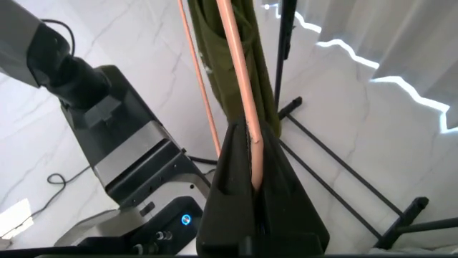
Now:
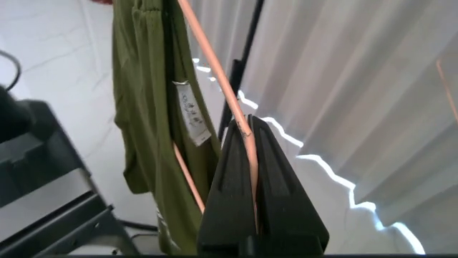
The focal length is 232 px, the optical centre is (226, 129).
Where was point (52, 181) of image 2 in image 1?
[135, 133]
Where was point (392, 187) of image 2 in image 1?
out of view
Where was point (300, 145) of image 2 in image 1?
[376, 66]
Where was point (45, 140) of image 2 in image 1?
[122, 100]
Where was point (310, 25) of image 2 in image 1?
out of view
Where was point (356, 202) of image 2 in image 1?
[449, 126]
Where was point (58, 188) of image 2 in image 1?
[140, 138]
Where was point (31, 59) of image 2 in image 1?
[98, 23]
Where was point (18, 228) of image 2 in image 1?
[121, 170]
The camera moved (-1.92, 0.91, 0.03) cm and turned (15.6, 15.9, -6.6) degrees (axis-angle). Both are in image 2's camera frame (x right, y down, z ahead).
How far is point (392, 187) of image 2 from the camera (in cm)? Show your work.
Match in image 1: out of view, so can't triangulate
Depth by eye ≈ 116.2 cm
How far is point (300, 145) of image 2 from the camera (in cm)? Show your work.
Match in image 1: (376, 66)
Lens distortion: small
Corrected for the turn = (376, 66) rotated by (-15.6, -15.9, 6.6) degrees = (296, 146)
Shift in x = 296 - 300 = -4 px, too small to triangulate
Depth by eye ≈ 153.2 cm
